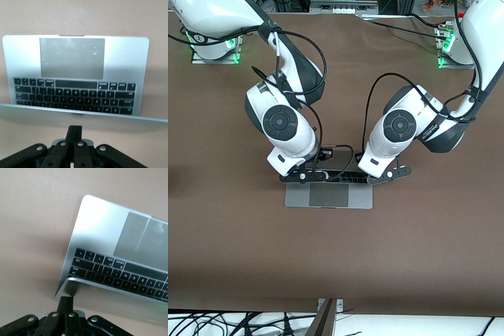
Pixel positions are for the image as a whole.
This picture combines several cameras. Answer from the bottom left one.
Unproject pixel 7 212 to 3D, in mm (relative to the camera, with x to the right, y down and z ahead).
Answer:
(-134, -69, 229)

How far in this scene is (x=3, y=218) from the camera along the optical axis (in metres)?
0.231

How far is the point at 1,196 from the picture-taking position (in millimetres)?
222

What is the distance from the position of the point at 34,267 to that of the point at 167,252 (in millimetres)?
260

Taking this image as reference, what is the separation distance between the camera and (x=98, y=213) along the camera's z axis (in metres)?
0.239

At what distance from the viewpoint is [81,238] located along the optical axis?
0.248m

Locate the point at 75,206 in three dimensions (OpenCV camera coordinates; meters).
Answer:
(-0.015, -0.080, 0.238)

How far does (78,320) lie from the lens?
109mm

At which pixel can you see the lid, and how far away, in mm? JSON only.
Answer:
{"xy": [119, 299], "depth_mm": 189}

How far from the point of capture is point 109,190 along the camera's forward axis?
237 mm

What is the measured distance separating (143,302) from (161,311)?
0.168ft

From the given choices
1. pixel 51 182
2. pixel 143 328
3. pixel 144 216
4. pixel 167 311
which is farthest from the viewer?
pixel 143 328

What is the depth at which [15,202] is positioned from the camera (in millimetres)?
227

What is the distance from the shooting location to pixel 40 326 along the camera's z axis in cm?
9.5

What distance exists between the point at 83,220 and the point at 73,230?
2.4 cm

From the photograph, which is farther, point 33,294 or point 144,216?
point 33,294

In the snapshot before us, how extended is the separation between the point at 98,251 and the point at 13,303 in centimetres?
20.9

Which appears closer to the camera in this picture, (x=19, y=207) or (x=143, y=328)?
(x=19, y=207)
